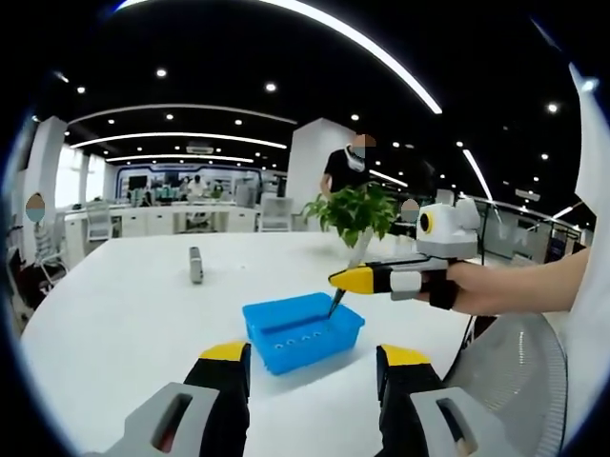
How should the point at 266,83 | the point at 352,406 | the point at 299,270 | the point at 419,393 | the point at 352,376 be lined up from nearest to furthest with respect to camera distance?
the point at 419,393 < the point at 352,406 < the point at 352,376 < the point at 299,270 < the point at 266,83

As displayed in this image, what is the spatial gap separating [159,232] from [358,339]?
2.63m

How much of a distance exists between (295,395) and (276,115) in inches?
166.22

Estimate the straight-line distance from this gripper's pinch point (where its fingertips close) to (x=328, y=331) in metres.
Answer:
0.24

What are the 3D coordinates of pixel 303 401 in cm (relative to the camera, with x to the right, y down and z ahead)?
(-1.6, 18.4, 19.2)

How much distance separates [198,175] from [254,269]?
5.27 meters

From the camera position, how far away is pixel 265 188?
5.16 metres

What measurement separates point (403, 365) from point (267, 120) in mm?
4688

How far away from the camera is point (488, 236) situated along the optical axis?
364.0 cm

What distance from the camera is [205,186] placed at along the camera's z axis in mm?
4490

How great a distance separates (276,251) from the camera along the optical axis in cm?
83.0

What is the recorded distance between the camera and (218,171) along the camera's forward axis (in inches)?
183.44

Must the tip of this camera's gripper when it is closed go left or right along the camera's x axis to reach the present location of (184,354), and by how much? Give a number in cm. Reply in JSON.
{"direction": "left", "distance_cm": 19.8}

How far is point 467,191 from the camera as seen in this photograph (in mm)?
4193

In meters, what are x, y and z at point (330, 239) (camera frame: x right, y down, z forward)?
(0.081, -0.057, 1.231)

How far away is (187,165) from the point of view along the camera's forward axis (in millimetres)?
4271

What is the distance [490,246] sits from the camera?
11.830ft

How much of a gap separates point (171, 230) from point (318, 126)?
2886mm

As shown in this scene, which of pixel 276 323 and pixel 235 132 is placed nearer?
pixel 276 323

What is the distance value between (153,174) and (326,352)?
6.21m

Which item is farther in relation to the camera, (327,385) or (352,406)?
(327,385)

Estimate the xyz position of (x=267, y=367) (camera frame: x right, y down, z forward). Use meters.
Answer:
(-0.068, 0.162, 0.234)

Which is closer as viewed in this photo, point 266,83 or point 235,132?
point 266,83

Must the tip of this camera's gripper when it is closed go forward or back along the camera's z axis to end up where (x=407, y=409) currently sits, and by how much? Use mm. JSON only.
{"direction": "back", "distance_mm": 66}

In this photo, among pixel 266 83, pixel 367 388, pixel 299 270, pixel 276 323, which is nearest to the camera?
pixel 367 388

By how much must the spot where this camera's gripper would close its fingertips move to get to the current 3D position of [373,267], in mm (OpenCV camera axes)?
(59, -38, 102)

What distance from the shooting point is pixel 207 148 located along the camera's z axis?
168.93 inches
